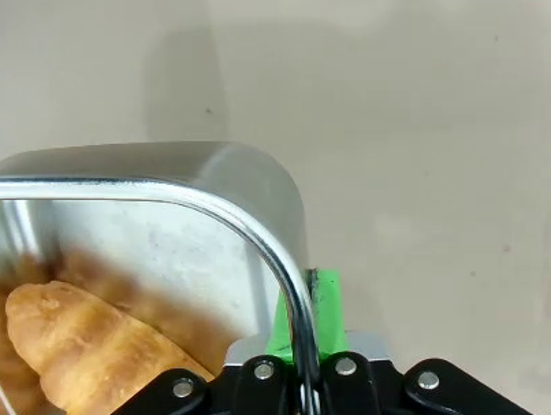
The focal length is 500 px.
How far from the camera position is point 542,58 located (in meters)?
0.228

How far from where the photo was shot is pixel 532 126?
0.788 ft

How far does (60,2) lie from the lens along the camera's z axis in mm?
282

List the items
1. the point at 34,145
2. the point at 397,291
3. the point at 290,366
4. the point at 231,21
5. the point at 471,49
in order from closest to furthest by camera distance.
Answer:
the point at 290,366 < the point at 471,49 < the point at 231,21 < the point at 397,291 < the point at 34,145

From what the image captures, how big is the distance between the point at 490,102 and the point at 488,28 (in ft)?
0.130

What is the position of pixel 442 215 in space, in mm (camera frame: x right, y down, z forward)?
(93, 5, 267)

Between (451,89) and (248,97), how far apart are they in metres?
0.111

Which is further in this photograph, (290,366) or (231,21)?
(231,21)

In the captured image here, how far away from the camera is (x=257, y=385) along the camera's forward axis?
0.335 feet

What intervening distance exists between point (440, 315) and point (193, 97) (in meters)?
0.196

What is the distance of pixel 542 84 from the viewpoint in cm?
23.2

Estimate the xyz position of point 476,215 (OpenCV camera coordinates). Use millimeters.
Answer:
(112, 5, 262)

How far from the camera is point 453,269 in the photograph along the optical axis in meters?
0.275

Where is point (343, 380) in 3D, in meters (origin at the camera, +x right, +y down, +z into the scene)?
(0.014, 0.037, 0.102)

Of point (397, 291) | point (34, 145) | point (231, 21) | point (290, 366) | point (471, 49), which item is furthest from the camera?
point (34, 145)

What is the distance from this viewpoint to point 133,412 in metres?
0.097

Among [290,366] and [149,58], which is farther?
[149,58]

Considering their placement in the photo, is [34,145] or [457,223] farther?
[34,145]

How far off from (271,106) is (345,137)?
0.044 meters

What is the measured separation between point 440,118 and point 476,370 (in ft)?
0.538

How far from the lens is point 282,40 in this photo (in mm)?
258

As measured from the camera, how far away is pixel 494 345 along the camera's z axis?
28.3 cm

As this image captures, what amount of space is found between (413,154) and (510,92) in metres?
0.063
